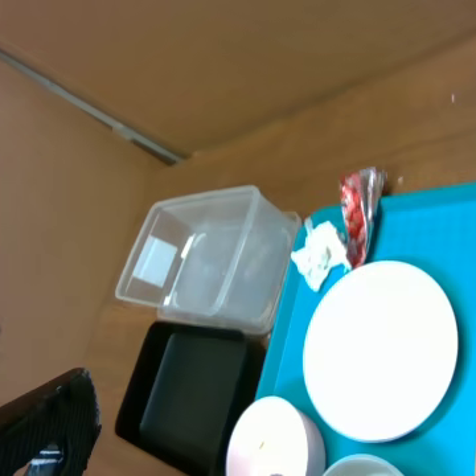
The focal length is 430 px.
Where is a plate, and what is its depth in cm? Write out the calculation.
Position in the image: (380, 348)
Endpoints: (351, 438), (409, 264)
Span in pixels = √((409 - 351)² + (438 - 264)²) = 183 px
Real span ≈ 18.8 cm
Depth = focal length · real span / span in pixels = 430 · 18.8 / 183 = 44.2 cm
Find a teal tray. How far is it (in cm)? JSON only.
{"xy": [444, 226], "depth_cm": 47.5}
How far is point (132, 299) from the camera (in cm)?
71.0
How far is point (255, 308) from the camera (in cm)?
57.1
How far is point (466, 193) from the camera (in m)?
0.46
